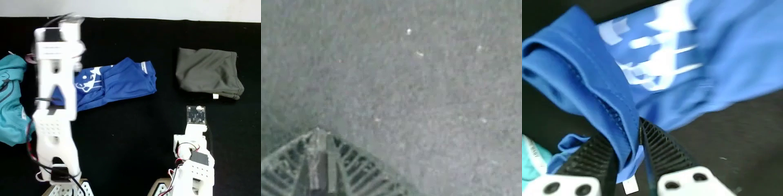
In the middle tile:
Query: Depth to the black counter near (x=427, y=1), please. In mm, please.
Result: 137 mm
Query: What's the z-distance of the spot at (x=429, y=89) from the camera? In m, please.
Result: 0.137 m
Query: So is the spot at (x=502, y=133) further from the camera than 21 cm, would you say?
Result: no
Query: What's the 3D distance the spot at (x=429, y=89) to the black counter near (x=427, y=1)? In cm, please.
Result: 3.2 cm
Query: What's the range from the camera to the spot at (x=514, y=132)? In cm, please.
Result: 14.2 cm
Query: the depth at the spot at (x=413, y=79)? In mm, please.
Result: 136 mm
